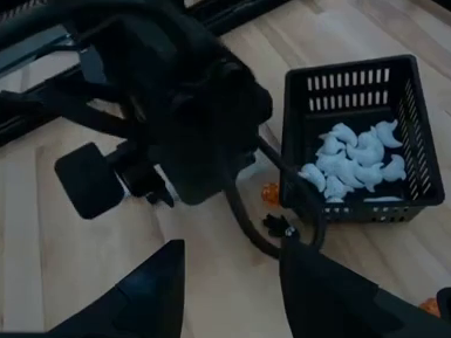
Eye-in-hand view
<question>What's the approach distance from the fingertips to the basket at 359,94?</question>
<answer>Around 285 millimetres to go.</answer>
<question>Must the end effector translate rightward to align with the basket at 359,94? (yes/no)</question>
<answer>yes</answer>
